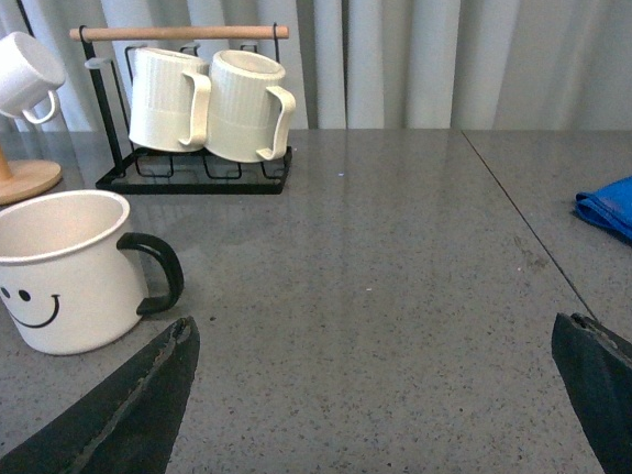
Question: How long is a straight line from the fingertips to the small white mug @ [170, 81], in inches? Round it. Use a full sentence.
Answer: The straight-line distance between the gripper tips and the small white mug @ [170, 81] is 17 in.

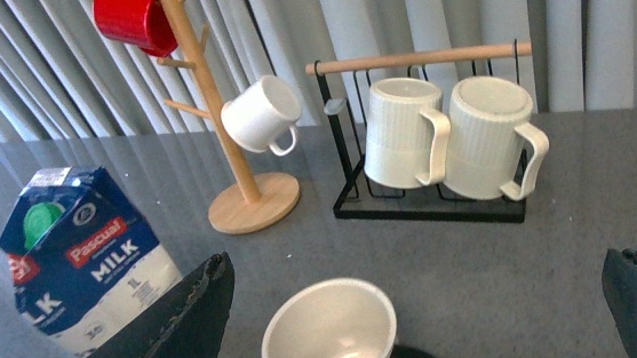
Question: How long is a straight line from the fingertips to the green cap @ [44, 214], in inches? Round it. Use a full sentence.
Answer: The straight-line distance between the gripper tips and the green cap @ [44, 214] is 13 in.

